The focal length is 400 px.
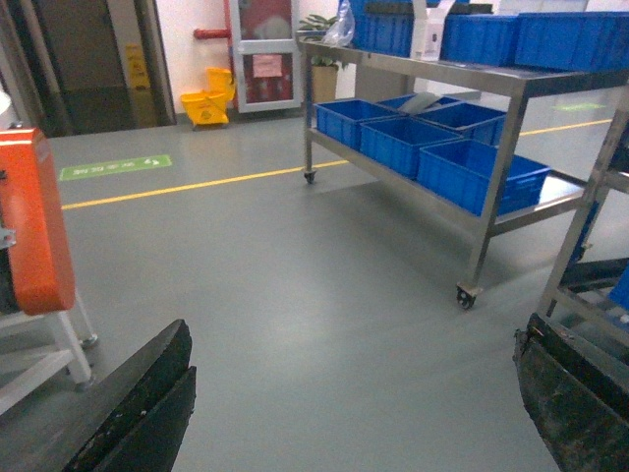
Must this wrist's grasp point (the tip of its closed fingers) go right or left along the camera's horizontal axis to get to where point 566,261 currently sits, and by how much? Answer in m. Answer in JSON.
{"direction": "right", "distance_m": 0.782}

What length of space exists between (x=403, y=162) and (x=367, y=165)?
0.251 metres

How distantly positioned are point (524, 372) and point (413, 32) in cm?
188.1

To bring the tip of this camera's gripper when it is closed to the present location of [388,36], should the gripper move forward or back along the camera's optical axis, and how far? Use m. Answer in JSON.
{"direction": "forward", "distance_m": 1.761}

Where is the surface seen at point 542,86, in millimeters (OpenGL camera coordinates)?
(692, 501, -1222)

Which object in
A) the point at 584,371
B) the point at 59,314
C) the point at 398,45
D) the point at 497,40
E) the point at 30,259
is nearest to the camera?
the point at 584,371

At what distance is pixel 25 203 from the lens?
910 mm

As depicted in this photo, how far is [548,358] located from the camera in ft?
0.292

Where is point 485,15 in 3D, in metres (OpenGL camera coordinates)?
(0.698, 0.979, -1.658)

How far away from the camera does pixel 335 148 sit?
2.279 meters

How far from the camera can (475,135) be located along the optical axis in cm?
209.6

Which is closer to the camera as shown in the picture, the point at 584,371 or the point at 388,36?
the point at 584,371

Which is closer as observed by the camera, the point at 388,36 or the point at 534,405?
the point at 534,405

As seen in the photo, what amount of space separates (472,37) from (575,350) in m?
1.862

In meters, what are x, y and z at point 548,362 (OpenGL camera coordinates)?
(0.052, -0.026, -0.089)

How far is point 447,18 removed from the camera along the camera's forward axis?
1.687 m

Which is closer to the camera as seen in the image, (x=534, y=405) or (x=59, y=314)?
(x=534, y=405)

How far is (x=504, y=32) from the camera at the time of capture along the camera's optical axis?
4.881 feet

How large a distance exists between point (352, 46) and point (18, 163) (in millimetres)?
1690

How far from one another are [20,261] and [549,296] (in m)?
1.536

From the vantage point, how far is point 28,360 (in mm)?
1186

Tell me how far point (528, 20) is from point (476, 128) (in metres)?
0.701

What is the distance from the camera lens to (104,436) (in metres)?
0.066

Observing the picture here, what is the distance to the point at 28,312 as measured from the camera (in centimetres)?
93.6

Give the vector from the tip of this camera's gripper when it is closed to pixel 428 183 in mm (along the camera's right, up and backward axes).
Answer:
(461, 295, -1610)

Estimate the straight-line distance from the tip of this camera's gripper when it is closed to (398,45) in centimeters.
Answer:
199.7

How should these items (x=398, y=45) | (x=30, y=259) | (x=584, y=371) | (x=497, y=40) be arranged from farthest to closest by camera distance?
(x=398, y=45), (x=497, y=40), (x=30, y=259), (x=584, y=371)
